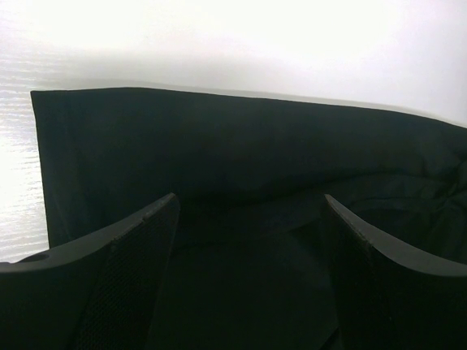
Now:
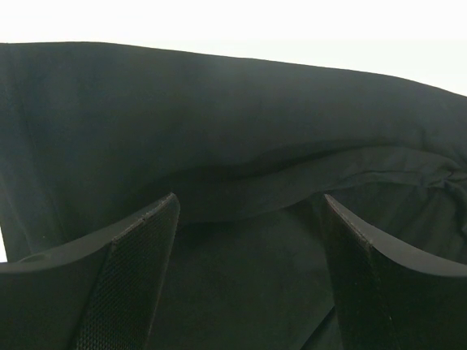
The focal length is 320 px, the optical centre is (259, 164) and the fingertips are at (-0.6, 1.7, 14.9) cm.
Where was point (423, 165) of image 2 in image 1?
[422, 190]
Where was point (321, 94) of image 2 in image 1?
[328, 128]
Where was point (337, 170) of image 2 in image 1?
[342, 195]
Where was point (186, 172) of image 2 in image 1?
[204, 197]
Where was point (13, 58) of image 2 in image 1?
[70, 101]
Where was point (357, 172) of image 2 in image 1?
[361, 198]
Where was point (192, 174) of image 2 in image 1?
[210, 198]
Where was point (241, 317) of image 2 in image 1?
[249, 333]
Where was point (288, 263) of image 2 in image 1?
[295, 283]
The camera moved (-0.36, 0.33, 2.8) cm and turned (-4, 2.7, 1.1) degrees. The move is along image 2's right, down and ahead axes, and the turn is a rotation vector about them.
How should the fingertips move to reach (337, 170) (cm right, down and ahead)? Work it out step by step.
In image 1: (342, 195)
Lens distortion: small
With the camera's turn undone = (342, 195) rotated by (4, -2.7, -1.1) degrees = (326, 171)
Shift in x = 326 - 337 = -11 px
Pixels from centre = 326 - 259 = 67 px
Depth = (focal length × move right - pixels from centre × move ahead) / shift = (320 × (-0.36) - 67 × 2.8) / (-11) = (-115.2 - 187.6) / (-11) = -302.8 / (-11) = 27.5 cm
Right of the camera = (x - centre x) × depth / focal length = (337 - 259) × 27.5 / 320 = 6.7 cm
Down from the camera = (y - centre y) × depth / focal length = (170 - 164) × 27.5 / 320 = 0.5 cm
From the fingertips = (right, down, depth) - fingertips = (6.7, 0.5, 27.5) - (-0.6, 1.7, 14.9) = (7.3, -1.2, 12.6) cm
Between the fingers? no
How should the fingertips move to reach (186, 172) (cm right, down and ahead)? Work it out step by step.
In image 1: (204, 197)
Lens distortion: small
With the camera's turn undone = (204, 197) rotated by (4, -2.7, -1.1) degrees = (189, 176)
Shift in y = 176 - 172 = 4 px, too small to triangulate
Depth ≈ 21.5 cm
Right of the camera = (x - centre x) × depth / focal length = (186 - 259) × 21.5 / 320 = -4.9 cm
Down from the camera = (y - centre y) × depth / focal length = (172 - 164) × 21.5 / 320 = 0.5 cm
From the fingertips = (right, down, depth) - fingertips = (-4.9, 0.5, 21.5) - (-0.6, 1.7, 14.9) = (-4.3, -1.2, 6.6) cm
Between the fingers? no
